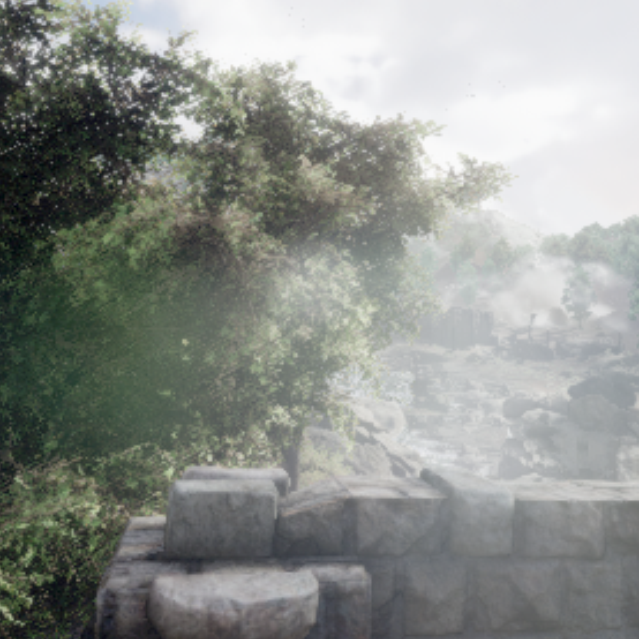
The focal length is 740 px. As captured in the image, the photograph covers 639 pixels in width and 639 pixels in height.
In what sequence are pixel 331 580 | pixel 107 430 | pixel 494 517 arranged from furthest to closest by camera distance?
pixel 107 430 → pixel 494 517 → pixel 331 580

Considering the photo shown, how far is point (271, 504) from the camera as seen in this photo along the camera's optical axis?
13.7ft

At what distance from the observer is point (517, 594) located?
171 inches

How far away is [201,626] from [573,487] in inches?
102

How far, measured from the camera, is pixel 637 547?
14.5 feet

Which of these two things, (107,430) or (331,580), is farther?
(107,430)

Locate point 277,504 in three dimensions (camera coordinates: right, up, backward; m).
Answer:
(-0.20, -1.06, -4.53)

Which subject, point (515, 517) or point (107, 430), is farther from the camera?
point (107, 430)

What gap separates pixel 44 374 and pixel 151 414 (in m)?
2.19

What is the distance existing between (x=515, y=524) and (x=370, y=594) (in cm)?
98

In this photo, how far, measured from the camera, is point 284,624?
3.56 m

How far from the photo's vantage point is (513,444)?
54545 mm

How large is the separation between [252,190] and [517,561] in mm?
6795

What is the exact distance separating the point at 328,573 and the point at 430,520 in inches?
27.0

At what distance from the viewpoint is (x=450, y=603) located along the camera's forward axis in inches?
169

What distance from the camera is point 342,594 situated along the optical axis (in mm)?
3936

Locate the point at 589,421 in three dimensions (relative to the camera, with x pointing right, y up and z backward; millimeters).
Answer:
(19903, -7403, -52396)

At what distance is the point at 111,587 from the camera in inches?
150

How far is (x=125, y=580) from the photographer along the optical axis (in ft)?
12.6

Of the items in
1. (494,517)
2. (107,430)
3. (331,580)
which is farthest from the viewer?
(107,430)

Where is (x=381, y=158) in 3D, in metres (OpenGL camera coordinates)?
(1.69, 4.22, -18.84)

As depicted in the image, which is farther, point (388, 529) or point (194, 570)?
point (388, 529)

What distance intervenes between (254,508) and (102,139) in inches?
216
